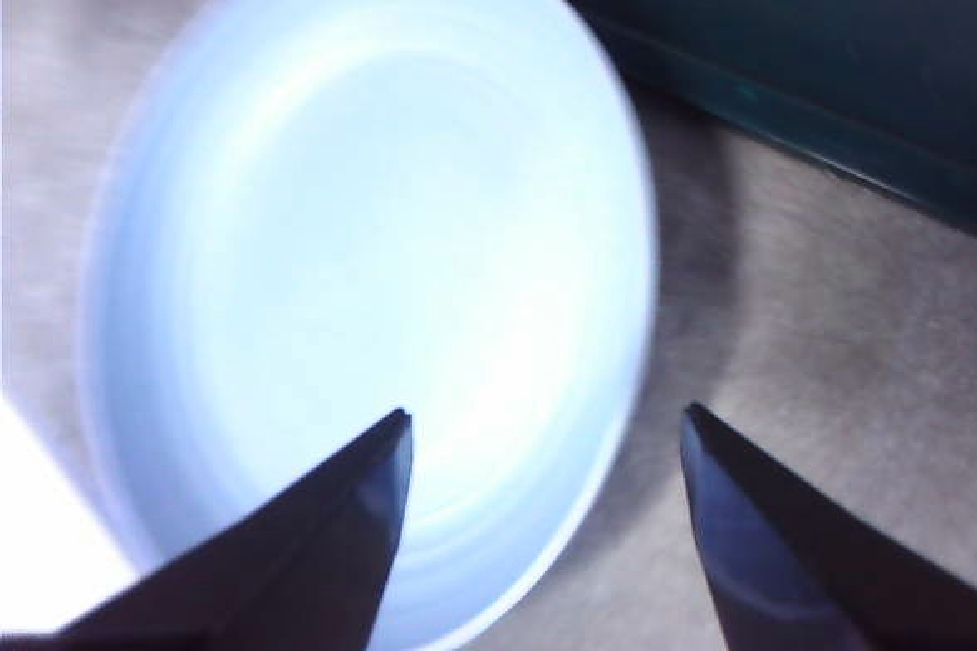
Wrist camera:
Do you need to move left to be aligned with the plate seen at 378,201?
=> Yep
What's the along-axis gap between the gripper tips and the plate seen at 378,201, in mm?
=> 119 mm
